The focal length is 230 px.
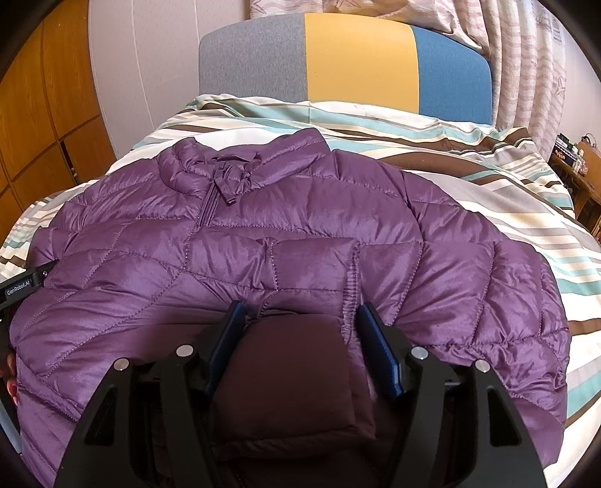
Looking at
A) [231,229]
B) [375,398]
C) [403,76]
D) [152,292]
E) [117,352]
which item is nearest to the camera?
[375,398]

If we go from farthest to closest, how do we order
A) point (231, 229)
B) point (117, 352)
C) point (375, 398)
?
point (231, 229) → point (117, 352) → point (375, 398)

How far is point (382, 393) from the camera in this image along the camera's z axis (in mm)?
67

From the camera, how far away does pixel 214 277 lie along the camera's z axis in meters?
0.126

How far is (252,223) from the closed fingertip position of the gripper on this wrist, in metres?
0.069

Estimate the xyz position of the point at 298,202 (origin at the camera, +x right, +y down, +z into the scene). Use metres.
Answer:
(-0.002, -0.034, 0.160)

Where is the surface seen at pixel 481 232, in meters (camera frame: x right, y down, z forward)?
(0.137, -0.015, 0.136)

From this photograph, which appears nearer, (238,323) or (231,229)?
(238,323)

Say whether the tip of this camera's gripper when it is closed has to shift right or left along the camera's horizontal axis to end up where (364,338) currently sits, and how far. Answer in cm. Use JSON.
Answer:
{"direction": "right", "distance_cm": 2.7}

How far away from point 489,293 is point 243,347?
0.138m

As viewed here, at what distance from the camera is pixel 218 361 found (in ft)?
0.243

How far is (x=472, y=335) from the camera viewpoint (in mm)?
91

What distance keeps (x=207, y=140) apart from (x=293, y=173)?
27.7 centimetres

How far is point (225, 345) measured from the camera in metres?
0.083

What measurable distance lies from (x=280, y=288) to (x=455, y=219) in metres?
0.140

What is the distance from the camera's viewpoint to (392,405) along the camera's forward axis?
0.061 m

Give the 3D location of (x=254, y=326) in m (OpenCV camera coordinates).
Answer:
(-0.022, 0.035, 0.105)

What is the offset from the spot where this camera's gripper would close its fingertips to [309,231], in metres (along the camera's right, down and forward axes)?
(0.004, -0.049, 0.015)

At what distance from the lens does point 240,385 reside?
6.6 centimetres

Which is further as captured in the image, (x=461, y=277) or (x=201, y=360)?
(x=461, y=277)

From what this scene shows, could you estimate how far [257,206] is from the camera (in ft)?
0.536

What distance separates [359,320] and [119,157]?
6.045 ft

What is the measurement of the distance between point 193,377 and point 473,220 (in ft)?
0.671

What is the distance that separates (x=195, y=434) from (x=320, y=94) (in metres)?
0.814

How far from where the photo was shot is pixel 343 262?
0.119 m

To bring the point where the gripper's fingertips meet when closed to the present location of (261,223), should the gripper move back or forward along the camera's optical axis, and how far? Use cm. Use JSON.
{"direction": "forward", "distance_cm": 2.2}
